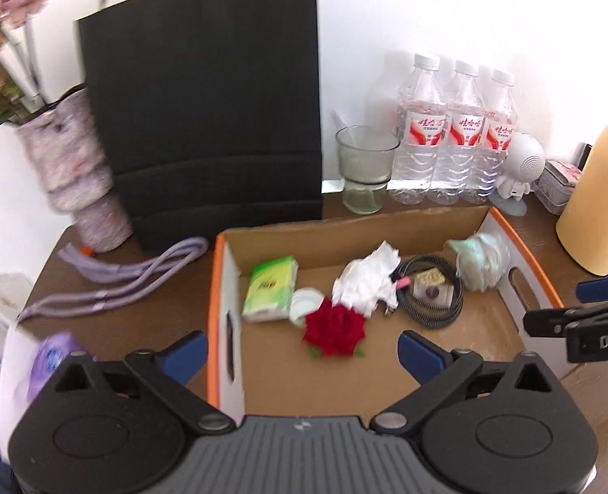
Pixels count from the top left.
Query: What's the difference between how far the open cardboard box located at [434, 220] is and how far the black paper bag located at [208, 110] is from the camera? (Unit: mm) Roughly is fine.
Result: 57
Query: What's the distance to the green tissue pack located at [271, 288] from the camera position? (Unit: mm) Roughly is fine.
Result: 297
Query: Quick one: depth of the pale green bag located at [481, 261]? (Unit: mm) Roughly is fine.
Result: 289
